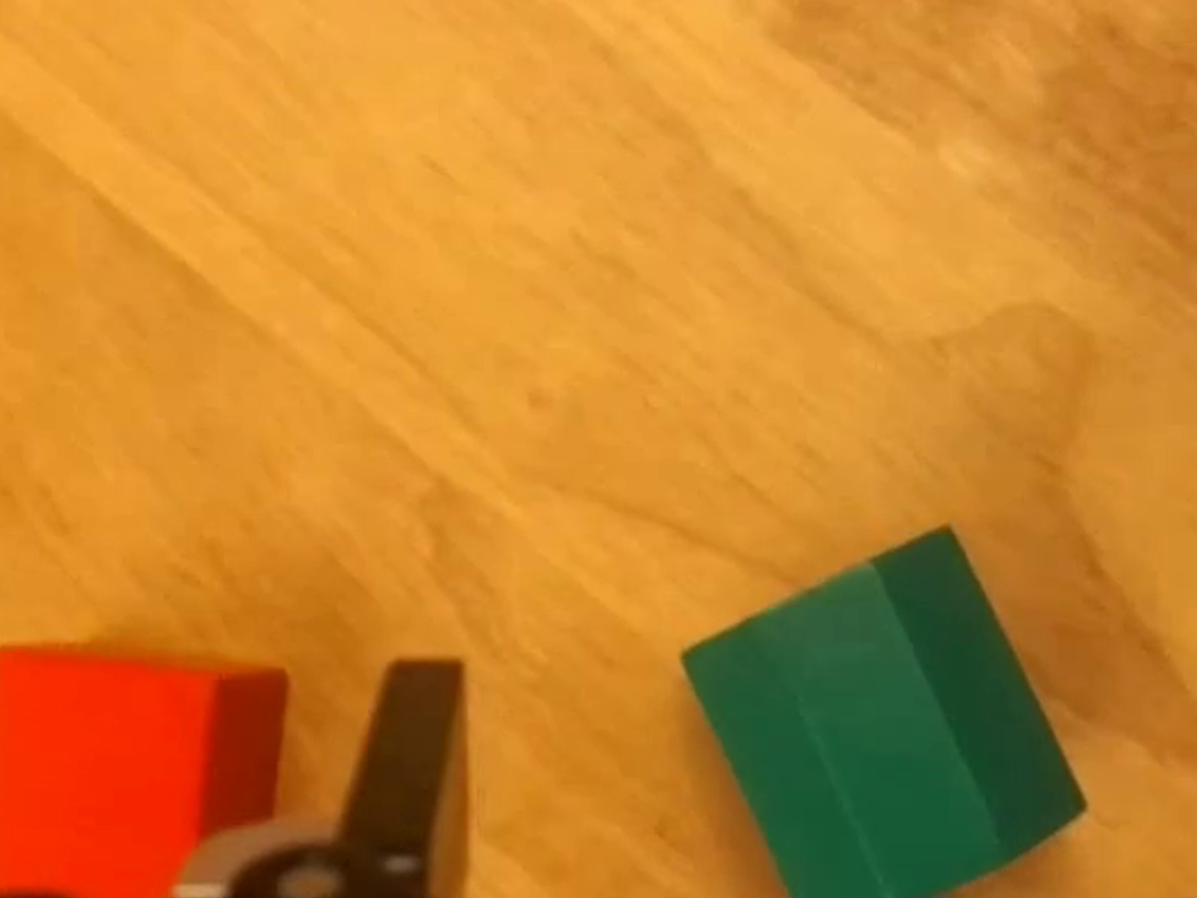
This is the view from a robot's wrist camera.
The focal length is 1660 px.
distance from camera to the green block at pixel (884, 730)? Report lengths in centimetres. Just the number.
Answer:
19.3
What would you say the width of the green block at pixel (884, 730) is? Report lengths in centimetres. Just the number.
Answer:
3.7
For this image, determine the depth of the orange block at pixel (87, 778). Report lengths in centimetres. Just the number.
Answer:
21.7
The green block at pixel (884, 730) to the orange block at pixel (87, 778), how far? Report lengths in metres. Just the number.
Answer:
0.103
